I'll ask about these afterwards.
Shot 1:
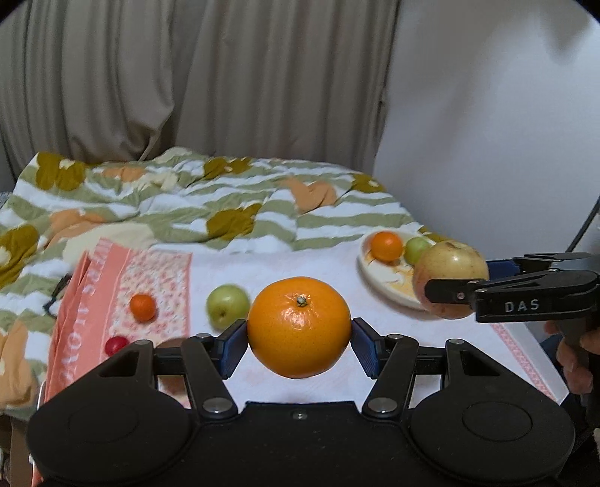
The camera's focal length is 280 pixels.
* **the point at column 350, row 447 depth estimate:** 0.048 m.
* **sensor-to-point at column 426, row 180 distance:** 1.137 m.
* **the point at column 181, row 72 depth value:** 1.011 m.
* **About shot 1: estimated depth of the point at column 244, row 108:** 1.258 m.
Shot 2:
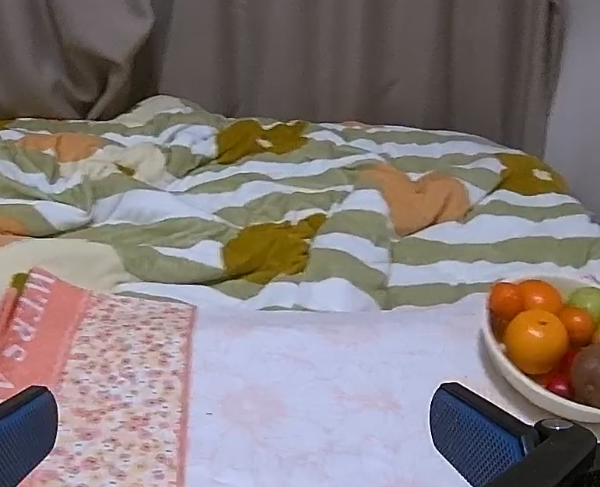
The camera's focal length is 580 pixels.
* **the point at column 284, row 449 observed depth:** 0.411 m.
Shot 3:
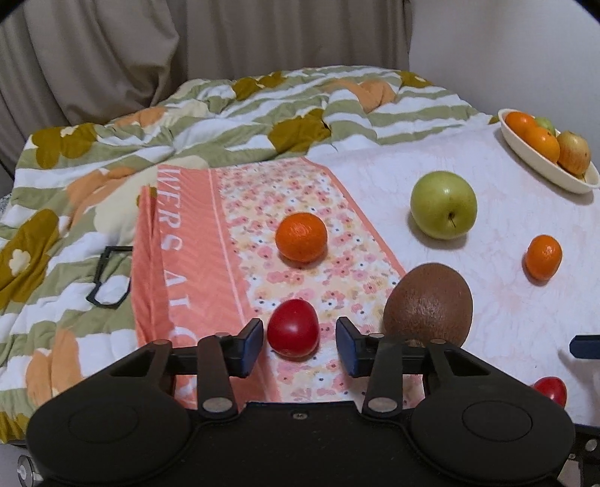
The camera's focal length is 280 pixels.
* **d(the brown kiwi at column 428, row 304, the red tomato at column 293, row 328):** 0.073 m.
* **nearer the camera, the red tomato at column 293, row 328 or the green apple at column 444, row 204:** The red tomato.
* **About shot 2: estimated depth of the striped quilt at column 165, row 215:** 1.012 m.
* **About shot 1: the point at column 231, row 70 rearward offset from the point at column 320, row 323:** 0.974 m.
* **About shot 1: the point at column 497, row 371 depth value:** 0.069 m.
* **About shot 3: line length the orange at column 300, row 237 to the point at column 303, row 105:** 0.715 m.
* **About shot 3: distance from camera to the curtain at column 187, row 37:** 0.817 m.
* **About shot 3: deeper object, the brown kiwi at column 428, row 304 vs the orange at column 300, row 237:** The orange.
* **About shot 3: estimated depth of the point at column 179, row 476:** 0.037 m.
